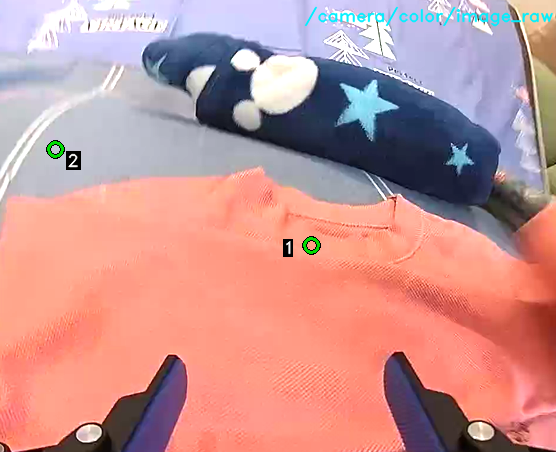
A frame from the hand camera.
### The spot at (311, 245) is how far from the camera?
roughly 21.8 cm

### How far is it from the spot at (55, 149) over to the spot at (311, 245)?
roughly 20.7 cm

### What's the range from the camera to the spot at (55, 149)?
roughly 24.1 cm

